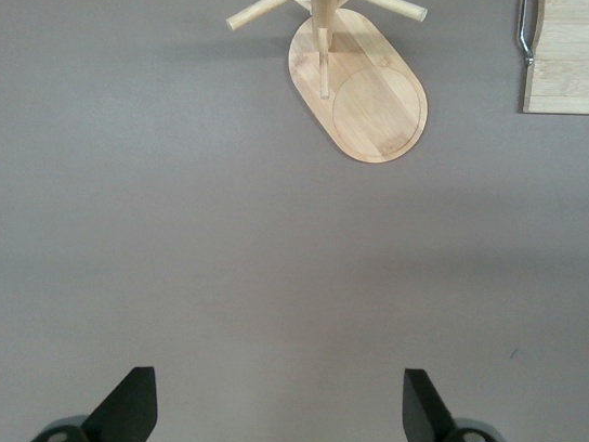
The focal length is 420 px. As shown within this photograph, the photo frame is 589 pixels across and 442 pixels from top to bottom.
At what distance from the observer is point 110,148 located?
0.61 m

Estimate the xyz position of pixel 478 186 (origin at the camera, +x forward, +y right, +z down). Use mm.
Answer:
(591, 261, -48)

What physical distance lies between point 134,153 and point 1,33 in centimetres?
23.7

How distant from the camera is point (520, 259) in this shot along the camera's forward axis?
60.4cm

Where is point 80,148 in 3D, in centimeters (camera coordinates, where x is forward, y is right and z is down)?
(61.1, -30.7, -10.3)

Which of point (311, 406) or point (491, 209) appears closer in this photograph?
point (491, 209)

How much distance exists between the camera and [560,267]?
1.979 ft

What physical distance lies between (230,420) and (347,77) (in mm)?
556

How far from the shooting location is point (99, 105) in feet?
1.97

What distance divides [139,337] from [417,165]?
496 millimetres

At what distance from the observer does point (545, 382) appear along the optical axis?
0.63 meters

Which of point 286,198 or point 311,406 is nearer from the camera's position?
point 286,198

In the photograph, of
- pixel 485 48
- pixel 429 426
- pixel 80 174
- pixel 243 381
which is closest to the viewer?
pixel 429 426

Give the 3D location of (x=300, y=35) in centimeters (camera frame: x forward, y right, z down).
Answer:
(56.3, 0.8, -24.6)

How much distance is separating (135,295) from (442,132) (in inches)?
20.12

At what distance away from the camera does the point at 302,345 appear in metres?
0.64

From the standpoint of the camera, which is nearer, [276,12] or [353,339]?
[276,12]

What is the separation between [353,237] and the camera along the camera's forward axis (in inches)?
24.10

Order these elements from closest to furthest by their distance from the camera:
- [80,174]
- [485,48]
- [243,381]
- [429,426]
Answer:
[429,426] → [485,48] → [80,174] → [243,381]

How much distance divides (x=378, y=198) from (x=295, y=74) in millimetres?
207

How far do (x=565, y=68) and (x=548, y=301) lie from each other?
0.33 meters

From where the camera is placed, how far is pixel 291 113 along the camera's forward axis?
1.929 ft

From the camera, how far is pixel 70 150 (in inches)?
24.11
